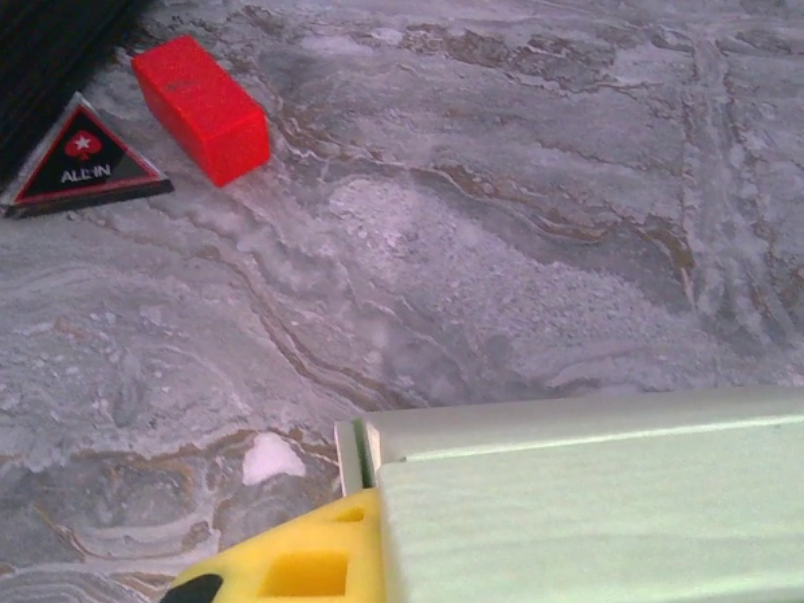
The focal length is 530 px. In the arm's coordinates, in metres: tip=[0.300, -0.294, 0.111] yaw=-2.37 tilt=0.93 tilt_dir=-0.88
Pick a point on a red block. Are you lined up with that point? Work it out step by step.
Red block: pixel (211, 117)
Going straight down, the gripper lands at: (388, 521)
Offset right in the picture ≈ -0.066 m
Offset up in the picture ≈ 0.162 m
Picture right, in the arm's axes = (cos(yaw), sin(yaw)) = (cos(-2.37), sin(-2.37)) = (-0.717, -0.697)
Picture up, in the arm's axes = (-sin(yaw), cos(yaw)) = (0.697, -0.717)
Move = offset right × picture right + offset up × picture up = -0.066 × (-0.717, -0.697) + 0.162 × (0.697, -0.717) = (0.160, -0.070) m
Target = tip + move = (0.300, -0.294) + (0.160, -0.070) = (0.460, -0.364) m
Length of the move = √(0.160² + (-0.070)²) = 0.175 m
Lined up (within 0.02 m)? 0.175 ≥ 0.02, so no
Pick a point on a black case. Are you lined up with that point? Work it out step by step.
Black case: pixel (18, 54)
Going straight down, the gripper lands at: (388, 521)
Offset right in the picture ≈ -0.142 m
Offset up in the picture ≈ 0.177 m
Picture right, in the arm's axes = (cos(yaw), sin(yaw)) = (cos(-2.37), sin(-2.37)) = (-0.717, -0.697)
Picture up, in the arm's axes = (-sin(yaw), cos(yaw)) = (0.697, -0.717)
Move = offset right × picture right + offset up × picture up = -0.142 × (-0.717, -0.697) + 0.177 × (0.697, -0.717) = (0.225, -0.028) m
Target = tip + move = (0.300, -0.294) + (0.225, -0.028) = (0.525, -0.322) m
Length of the move = √(0.225² + (-0.028)²) = 0.227 m
Lined up (within 0.02 m)? 0.227 ≥ 0.02, so no
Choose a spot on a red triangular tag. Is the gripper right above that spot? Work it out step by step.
Red triangular tag: pixel (83, 167)
Going straight down, the gripper lands at: (388, 521)
Offset right in the picture ≈ -0.124 m
Offset up in the picture ≈ 0.152 m
Picture right, in the arm's axes = (cos(yaw), sin(yaw)) = (cos(-2.37), sin(-2.37)) = (-0.717, -0.697)
Picture up, in the arm's axes = (-sin(yaw), cos(yaw)) = (0.697, -0.717)
Move = offset right × picture right + offset up × picture up = -0.124 × (-0.717, -0.697) + 0.152 × (0.697, -0.717) = (0.195, -0.023) m
Target = tip + move = (0.300, -0.294) + (0.195, -0.023) = (0.495, -0.317) m
Length of the move = √(0.195² + (-0.023)²) = 0.196 m
Lined up (within 0.02 m)? 0.196 ≥ 0.02, so no
